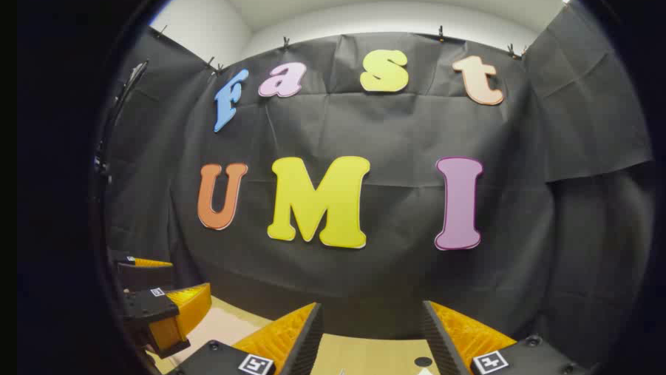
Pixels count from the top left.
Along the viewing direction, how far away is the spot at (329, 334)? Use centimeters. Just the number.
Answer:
70.1
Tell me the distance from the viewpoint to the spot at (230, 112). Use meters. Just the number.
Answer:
1.002
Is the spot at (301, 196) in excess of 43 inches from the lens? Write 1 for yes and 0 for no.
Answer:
0
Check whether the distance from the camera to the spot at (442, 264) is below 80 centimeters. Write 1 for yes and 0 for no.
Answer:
1
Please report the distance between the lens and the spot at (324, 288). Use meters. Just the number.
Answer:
0.723
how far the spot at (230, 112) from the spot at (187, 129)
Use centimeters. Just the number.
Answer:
32.9
